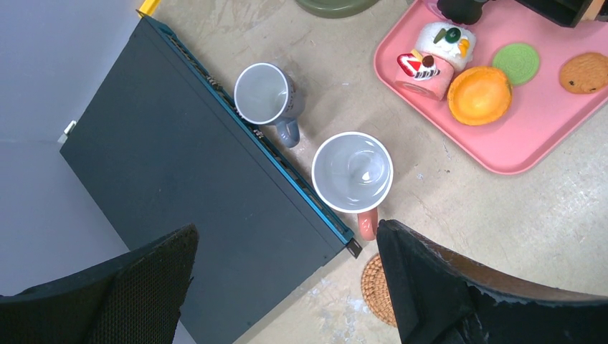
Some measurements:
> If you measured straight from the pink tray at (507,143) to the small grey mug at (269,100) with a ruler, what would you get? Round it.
I'd say 27 centimetres.
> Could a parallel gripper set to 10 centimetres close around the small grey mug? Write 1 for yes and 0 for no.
1
